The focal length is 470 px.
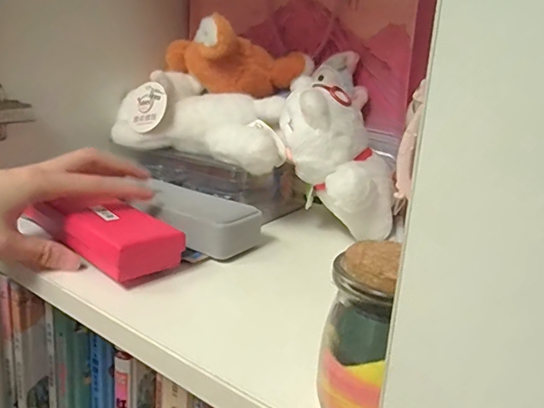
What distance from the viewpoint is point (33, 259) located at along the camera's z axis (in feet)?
1.065

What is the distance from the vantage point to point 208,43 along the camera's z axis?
0.431 metres

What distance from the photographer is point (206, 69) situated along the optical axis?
45.8 cm

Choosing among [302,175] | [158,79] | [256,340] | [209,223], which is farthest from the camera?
[158,79]

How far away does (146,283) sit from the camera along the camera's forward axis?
13.01 inches

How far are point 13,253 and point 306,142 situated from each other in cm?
22.8

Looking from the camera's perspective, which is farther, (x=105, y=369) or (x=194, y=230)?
(x=105, y=369)

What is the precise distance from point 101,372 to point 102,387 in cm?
1.7

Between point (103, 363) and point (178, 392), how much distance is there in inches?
3.13

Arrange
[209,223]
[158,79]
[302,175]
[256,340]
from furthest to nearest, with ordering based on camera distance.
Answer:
[158,79] > [302,175] > [209,223] > [256,340]

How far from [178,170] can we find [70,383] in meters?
0.238

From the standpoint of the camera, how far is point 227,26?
42.8cm

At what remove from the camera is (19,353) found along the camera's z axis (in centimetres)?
46.0

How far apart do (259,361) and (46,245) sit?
167mm

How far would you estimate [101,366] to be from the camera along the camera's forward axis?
1.555 feet

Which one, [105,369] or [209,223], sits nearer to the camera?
[209,223]

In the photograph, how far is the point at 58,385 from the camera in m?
0.485

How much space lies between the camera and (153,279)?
33.5cm

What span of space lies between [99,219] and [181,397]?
0.223m

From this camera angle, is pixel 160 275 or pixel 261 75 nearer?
pixel 160 275

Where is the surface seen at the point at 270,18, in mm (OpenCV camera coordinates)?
(-2, -210, 523)

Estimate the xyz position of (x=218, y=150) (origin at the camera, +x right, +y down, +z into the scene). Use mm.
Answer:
(-49, -49, 424)

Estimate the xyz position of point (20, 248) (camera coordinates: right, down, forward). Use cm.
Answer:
(-16.8, 2.9, 31.4)
